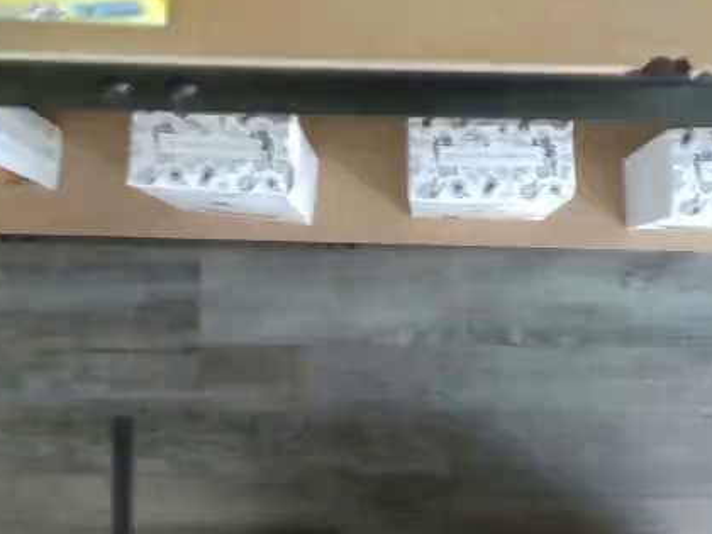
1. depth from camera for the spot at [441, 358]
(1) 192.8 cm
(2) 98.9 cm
2
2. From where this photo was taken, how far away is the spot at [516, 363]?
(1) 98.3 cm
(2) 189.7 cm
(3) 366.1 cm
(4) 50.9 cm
1
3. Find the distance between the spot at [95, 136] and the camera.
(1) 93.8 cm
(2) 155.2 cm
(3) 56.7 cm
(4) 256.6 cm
1
